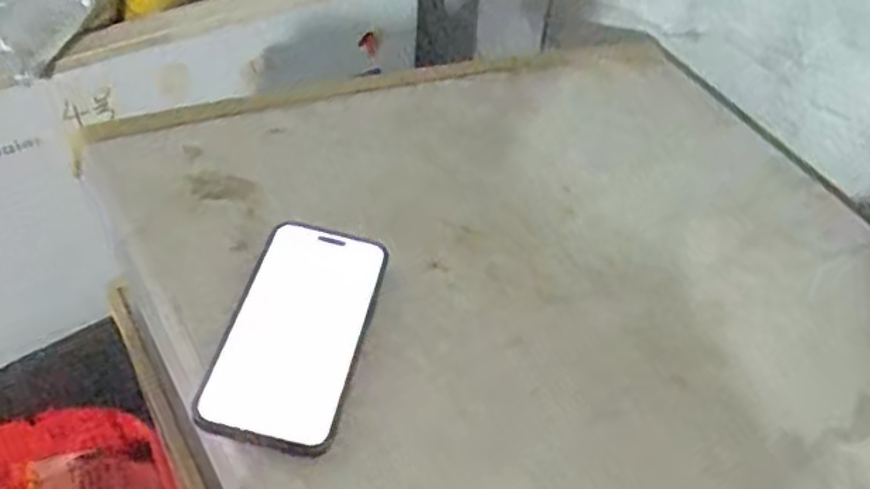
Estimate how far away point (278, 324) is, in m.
0.51
